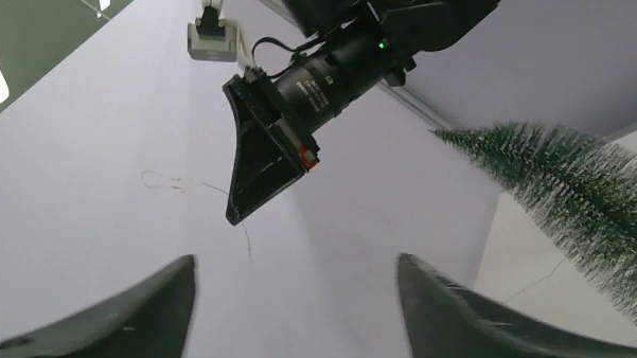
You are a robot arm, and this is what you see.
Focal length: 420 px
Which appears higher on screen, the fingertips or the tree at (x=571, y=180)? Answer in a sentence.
In the image, the tree at (x=571, y=180) appears higher than the fingertips.
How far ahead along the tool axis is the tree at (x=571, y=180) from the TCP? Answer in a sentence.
The remaining forward travel before the fingers are even with the tree at (x=571, y=180) is 17.4 centimetres.
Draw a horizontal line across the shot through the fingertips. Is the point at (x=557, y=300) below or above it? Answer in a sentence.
The point at (x=557, y=300) appears below the fingertips in the shot.
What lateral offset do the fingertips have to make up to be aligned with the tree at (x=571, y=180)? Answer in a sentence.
With respect to the gripper tips, the lateral displacement of the tree at (x=571, y=180) is 24.3 centimetres to the right.
